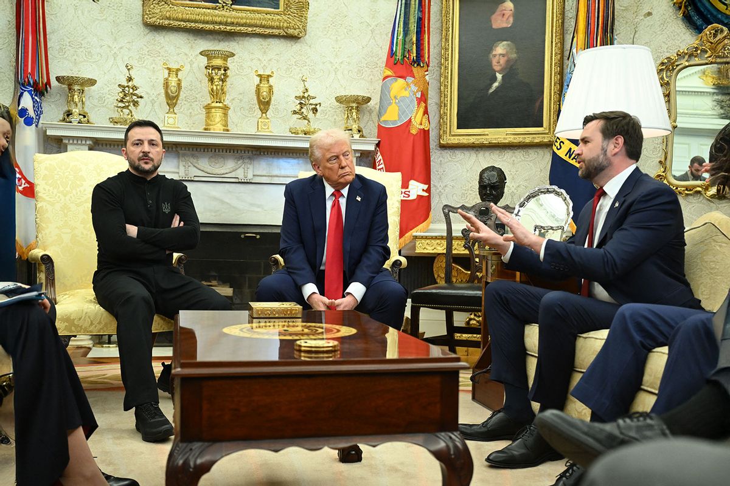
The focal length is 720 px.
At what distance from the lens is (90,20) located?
555 cm

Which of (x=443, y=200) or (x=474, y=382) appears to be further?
(x=443, y=200)

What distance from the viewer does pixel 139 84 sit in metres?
5.66

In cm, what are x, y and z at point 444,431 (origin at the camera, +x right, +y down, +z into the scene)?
(21, 49, 187)

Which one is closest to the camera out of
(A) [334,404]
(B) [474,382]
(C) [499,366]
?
(A) [334,404]

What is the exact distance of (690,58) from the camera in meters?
5.45

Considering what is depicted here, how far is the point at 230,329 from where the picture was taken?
228 cm

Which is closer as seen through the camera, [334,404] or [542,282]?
[334,404]

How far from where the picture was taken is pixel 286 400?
1.78 m

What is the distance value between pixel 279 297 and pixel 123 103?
2.82 m

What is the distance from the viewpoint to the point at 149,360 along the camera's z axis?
3.06 metres

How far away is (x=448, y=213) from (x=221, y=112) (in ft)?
6.34

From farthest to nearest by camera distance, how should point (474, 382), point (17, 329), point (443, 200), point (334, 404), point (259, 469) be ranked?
point (443, 200)
point (474, 382)
point (259, 469)
point (17, 329)
point (334, 404)

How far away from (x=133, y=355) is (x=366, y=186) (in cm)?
147

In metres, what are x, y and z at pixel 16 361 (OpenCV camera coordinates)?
(-1.03, 0.35, 2.14)

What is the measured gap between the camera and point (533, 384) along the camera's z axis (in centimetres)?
284

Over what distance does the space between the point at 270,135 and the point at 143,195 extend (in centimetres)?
193

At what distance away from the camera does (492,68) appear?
5.93 metres

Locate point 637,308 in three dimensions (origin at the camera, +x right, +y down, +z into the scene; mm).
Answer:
(911, 221, 2418)

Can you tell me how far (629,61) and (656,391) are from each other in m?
1.93

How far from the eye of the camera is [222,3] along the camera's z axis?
5.70 m

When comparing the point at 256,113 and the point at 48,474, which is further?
the point at 256,113

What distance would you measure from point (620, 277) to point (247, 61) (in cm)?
393
